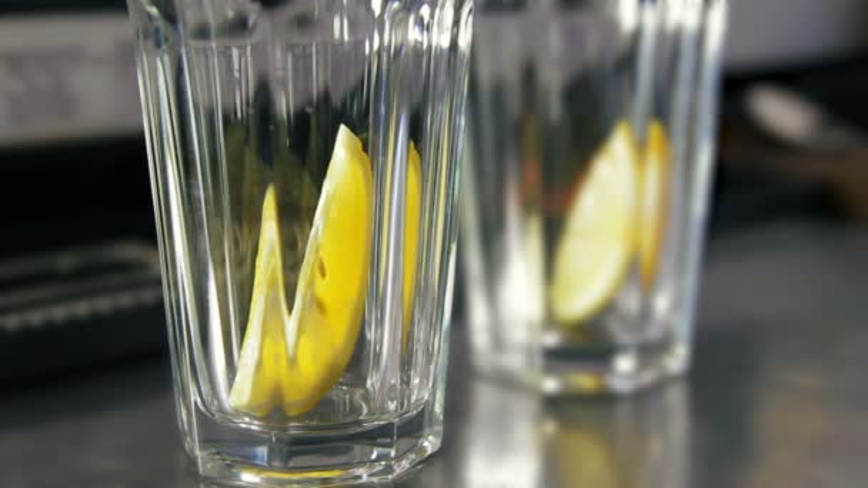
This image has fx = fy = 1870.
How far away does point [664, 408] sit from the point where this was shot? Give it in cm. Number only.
47.5
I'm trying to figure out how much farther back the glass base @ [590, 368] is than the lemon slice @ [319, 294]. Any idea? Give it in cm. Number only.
9.6
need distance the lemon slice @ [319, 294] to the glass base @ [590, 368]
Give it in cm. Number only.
11.7
